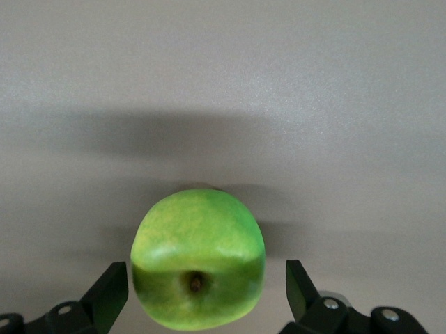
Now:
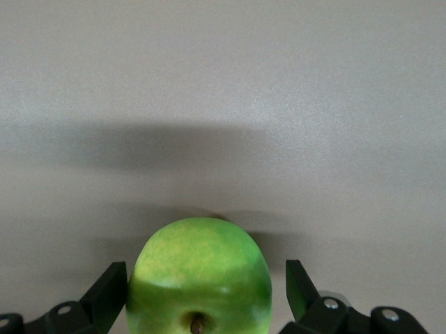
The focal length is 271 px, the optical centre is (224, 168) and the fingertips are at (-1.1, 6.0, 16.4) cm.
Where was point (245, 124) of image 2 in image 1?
[248, 113]
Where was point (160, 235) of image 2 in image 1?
[156, 207]
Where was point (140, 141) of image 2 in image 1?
[142, 129]
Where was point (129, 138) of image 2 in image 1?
[132, 126]
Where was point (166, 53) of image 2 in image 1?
[170, 48]
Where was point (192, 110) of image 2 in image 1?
[195, 99]
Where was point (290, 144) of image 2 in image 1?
[292, 131]
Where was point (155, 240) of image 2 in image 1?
[151, 212]
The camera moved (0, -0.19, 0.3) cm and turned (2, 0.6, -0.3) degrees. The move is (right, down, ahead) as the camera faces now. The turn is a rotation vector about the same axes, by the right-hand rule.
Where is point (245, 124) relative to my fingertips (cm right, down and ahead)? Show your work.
In image 1: (248, 113)
Lens distortion: small
Corrected for the turn = (248, 113) rotated by (-2, -0.6, 0.3) degrees = (245, 123)
Shift in y = 123 - 124 = -1 px, too small to triangulate
Depth ≈ 17.7 cm
Right of the camera = (x - centre x) · depth / focal length = (245 - 224) · 17.7 / 271 = 1.4 cm
Down from the camera = (y - centre y) · depth / focal length = (124 - 168) · 17.7 / 271 = -2.9 cm
Offset = (right, down, depth) - fingertips = (1.4, -2.9, 17.7) - (-1.1, 6.0, 16.4) = (2.5, -8.9, 1.3) cm
Would closing now pinch that exact spot? no
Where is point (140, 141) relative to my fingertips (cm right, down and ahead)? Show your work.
In image 1: (142, 129)
Lens distortion: small
Corrected for the turn = (142, 129) rotated by (-2, -0.6, 0.3) degrees = (139, 138)
Shift in y = 138 - 141 = -3 px, too small to triangulate
Depth ≈ 17.9 cm
Right of the camera = (x - centre x) · depth / focal length = (140 - 224) · 17.9 / 271 = -5.5 cm
Down from the camera = (y - centre y) · depth / focal length = (141 - 168) · 17.9 / 271 = -1.8 cm
Offset = (right, down, depth) - fingertips = (-5.5, -1.8, 17.9) - (-1.1, 6.0, 16.4) = (-4.4, -7.8, 1.5) cm
Would closing now pinch that exact spot? no
